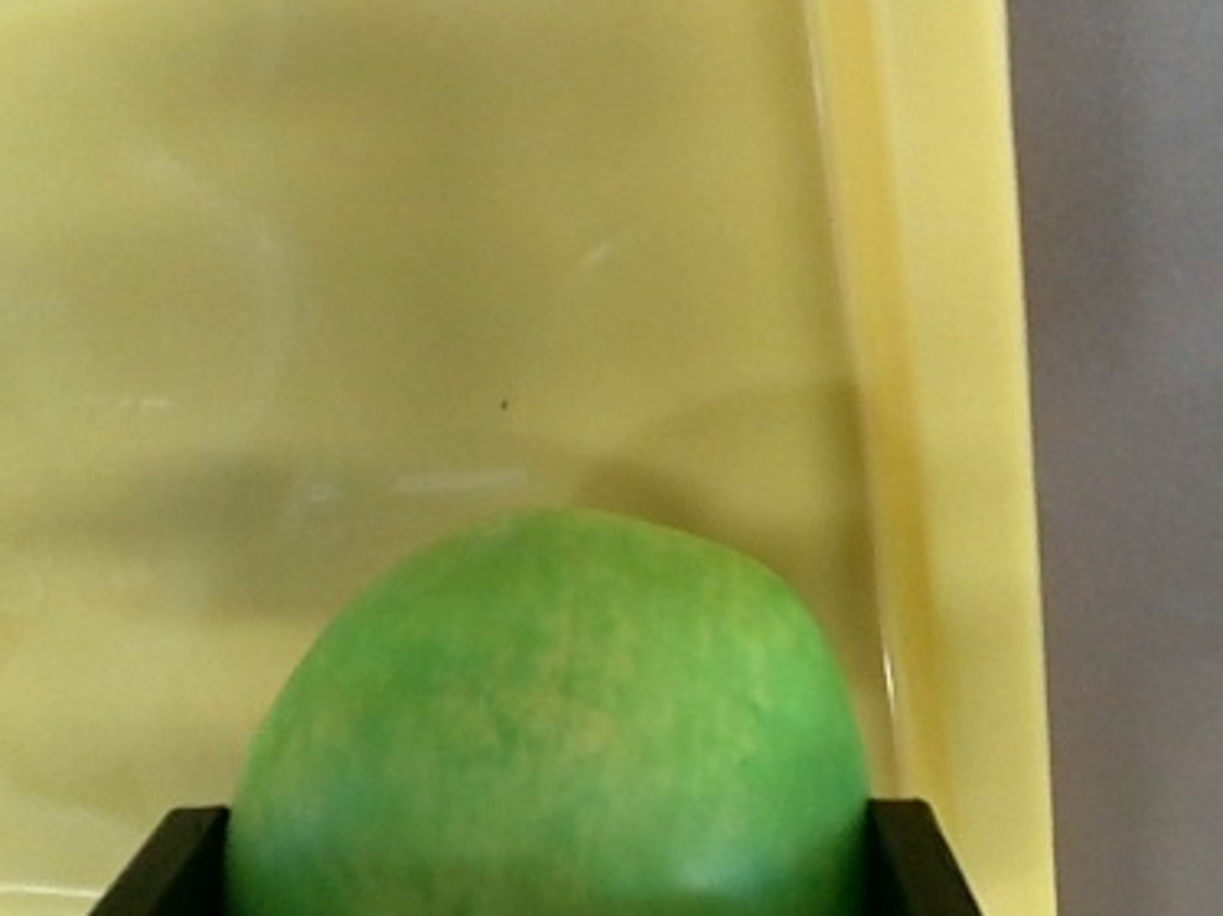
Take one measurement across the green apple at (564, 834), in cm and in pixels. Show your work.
True span ≈ 6.9 cm
Edge pixels: (229, 834), (862, 834)
Span in pixels = 862 − 229 = 633 px
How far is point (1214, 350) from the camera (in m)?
0.178
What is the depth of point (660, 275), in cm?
18.7
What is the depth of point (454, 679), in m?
0.131
